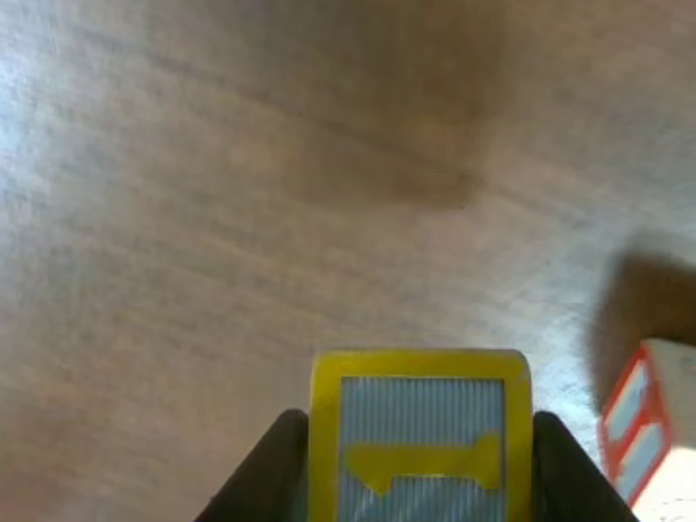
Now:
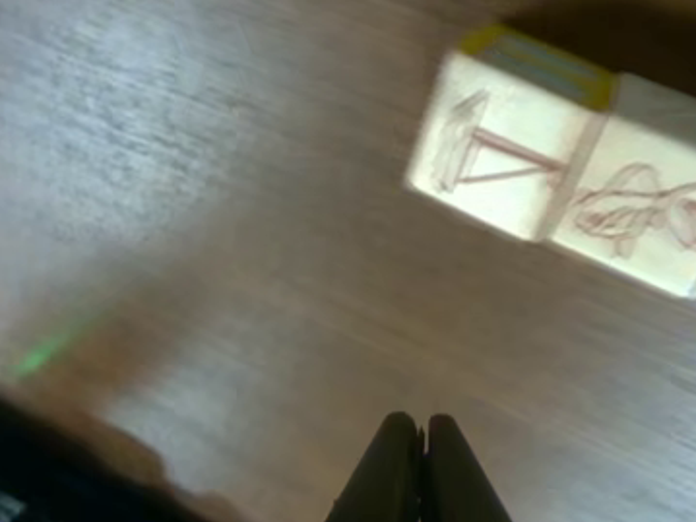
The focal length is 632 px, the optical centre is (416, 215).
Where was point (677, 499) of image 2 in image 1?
out of view
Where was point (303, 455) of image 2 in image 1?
out of view
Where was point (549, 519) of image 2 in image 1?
out of view
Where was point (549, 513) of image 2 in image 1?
out of view
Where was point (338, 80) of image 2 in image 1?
[437, 243]
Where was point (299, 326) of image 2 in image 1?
hidden
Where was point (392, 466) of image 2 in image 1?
on the gripper
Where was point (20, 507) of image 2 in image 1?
out of view
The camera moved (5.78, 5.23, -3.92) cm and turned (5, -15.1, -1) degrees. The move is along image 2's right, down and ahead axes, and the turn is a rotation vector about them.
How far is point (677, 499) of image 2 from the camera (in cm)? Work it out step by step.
Match in image 1: out of view, so can't triangulate
Depth ≈ 18.2 cm
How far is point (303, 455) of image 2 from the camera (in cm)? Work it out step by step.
Match in image 1: out of view, so can't triangulate
Depth ≈ 23.4 cm
